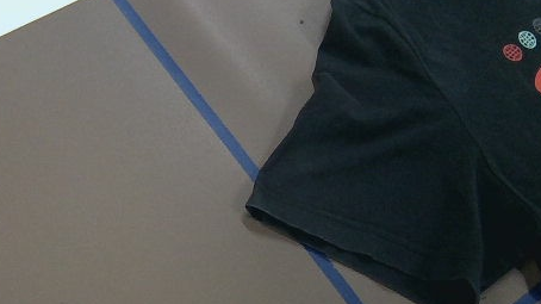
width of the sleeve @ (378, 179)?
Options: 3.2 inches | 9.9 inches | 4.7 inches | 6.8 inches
6.8 inches
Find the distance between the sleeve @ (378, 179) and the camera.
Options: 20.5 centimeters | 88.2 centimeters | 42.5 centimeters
42.5 centimeters
